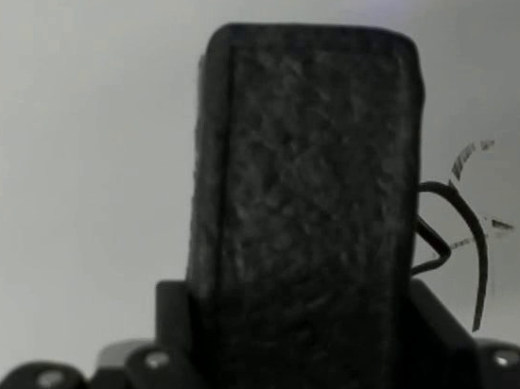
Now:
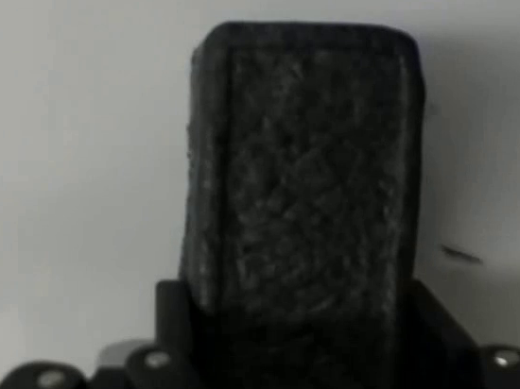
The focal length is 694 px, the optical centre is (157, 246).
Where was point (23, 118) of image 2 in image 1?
hidden
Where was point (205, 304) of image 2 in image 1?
moved
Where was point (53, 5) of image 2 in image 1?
hidden
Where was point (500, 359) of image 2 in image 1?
on the gripper
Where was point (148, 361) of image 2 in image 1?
on the gripper
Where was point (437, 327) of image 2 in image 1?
on the gripper
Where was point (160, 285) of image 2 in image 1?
on the gripper
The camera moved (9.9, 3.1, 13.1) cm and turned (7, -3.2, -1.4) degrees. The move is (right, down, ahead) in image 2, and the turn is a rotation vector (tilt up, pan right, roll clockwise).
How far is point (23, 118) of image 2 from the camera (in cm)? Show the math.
Match in image 1: hidden, so can't triangulate
Depth ≈ 18.9 cm
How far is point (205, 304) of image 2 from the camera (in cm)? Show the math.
Match in image 1: it moved, so can't triangulate
Depth ≈ 14.7 cm
